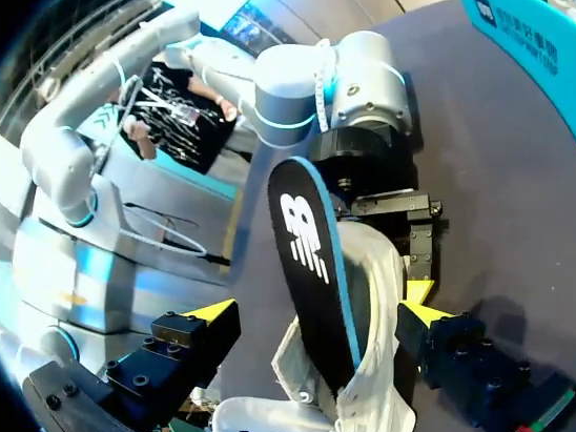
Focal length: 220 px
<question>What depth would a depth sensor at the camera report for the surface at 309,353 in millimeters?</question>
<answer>about 159mm</answer>
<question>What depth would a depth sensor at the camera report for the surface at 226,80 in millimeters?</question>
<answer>about 338mm</answer>
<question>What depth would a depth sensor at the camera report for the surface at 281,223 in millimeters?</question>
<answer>about 157mm</answer>
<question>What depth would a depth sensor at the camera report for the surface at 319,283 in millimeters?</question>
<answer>about 130mm</answer>
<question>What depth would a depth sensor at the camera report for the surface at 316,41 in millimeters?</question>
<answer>about 1477mm</answer>
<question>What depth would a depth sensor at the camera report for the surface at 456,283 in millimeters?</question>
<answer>about 153mm</answer>
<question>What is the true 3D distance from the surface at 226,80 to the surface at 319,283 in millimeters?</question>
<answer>about 379mm</answer>
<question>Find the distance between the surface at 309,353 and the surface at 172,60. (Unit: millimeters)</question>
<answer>about 634mm</answer>
